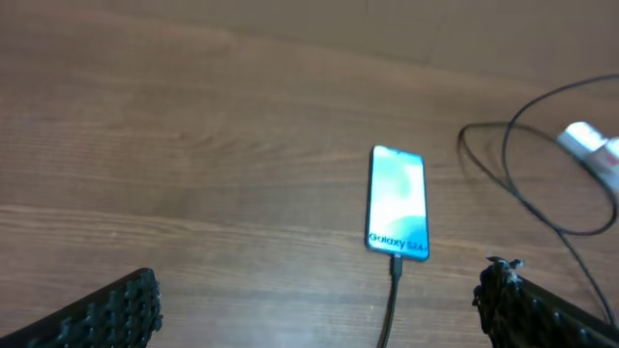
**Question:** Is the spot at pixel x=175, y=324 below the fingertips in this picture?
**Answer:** Yes.

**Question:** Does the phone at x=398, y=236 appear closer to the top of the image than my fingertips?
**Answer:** Yes.

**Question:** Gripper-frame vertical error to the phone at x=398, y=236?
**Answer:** 154 mm down.

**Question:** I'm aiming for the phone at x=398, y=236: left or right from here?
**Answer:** Right.

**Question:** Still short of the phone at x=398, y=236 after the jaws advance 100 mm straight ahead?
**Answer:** Yes.

